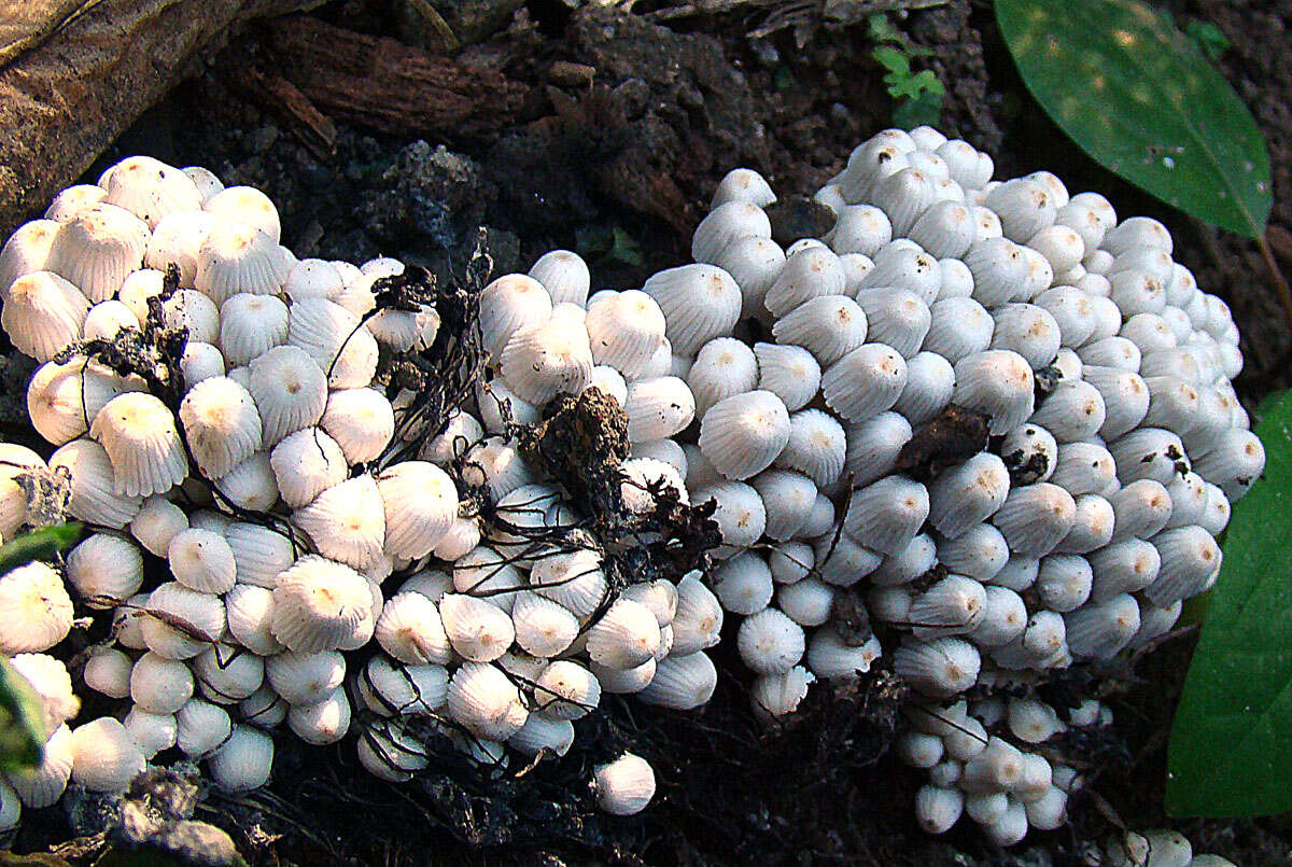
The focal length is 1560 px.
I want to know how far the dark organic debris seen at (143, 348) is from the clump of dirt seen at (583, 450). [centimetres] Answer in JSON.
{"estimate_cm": 4.7}
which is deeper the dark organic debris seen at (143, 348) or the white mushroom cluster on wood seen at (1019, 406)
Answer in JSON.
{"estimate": "white mushroom cluster on wood"}
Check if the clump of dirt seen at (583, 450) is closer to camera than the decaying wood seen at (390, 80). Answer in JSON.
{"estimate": true}
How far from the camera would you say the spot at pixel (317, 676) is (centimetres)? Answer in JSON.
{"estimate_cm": 16.1}
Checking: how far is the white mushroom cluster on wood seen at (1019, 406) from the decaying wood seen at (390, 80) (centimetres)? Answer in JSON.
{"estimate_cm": 8.9}
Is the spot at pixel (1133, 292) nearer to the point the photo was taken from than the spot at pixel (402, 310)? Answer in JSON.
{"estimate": false}
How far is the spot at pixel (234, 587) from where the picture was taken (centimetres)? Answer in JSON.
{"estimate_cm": 16.0}
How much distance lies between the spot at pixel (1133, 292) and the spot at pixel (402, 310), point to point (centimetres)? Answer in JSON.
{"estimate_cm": 9.6}
